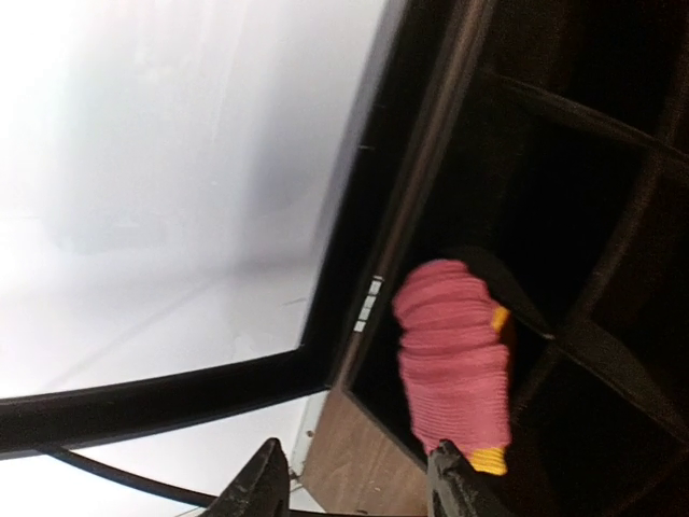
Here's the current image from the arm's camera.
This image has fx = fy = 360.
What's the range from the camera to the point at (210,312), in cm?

About 23.0 centimetres from the camera.

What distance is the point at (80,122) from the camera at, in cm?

It's roughly 12.5 centimetres from the lens.

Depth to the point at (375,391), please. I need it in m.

Close to 0.189 metres.

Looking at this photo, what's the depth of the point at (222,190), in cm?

19.7 centimetres, roughly.

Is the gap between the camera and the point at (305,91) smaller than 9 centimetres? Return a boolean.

False

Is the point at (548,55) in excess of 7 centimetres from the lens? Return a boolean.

True

